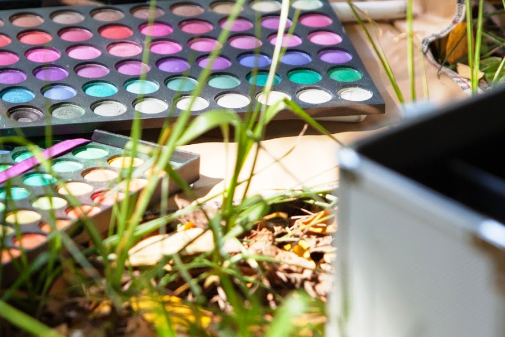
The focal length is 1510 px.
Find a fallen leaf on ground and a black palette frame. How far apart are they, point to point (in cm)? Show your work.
Fallen leaf on ground: pixel (170, 311), depth ≈ 63.5 cm
Black palette frame: pixel (149, 58), depth ≈ 78.5 cm
Offset across the image ≈ 10.8 cm
Depth offset = 78.5 - 63.5 = 15.0 cm
Total distance = sqrt(offset across the image^2 + depth offset^2) = sqrt(10.8^2 + 15.0^2) = 18.5 cm
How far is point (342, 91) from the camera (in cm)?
75.1
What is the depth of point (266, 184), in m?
0.712
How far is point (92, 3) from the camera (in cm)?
83.1
